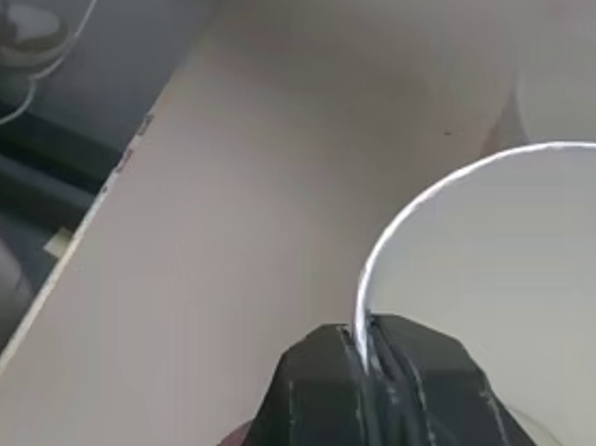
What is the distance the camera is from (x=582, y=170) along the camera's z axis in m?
0.108

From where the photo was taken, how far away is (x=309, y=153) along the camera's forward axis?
0.339 metres

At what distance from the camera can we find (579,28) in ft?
1.373

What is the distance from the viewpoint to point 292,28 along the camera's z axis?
1.214ft

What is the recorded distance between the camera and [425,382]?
75mm

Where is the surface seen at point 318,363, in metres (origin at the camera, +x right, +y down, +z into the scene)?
(0.002, 0.014, 0.082)

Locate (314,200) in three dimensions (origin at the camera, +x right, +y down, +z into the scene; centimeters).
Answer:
(0.6, -0.8, 32.8)

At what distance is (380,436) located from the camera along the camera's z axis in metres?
0.073

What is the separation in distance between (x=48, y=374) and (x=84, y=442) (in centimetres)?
2.6

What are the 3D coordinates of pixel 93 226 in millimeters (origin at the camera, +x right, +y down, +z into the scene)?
(-73, 1, 301)

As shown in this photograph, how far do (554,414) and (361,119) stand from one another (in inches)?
9.08

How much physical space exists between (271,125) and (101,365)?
121 mm

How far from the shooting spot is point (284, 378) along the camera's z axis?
79mm

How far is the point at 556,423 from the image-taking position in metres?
0.136

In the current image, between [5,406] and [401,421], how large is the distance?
8.58 inches

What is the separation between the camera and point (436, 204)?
102 mm
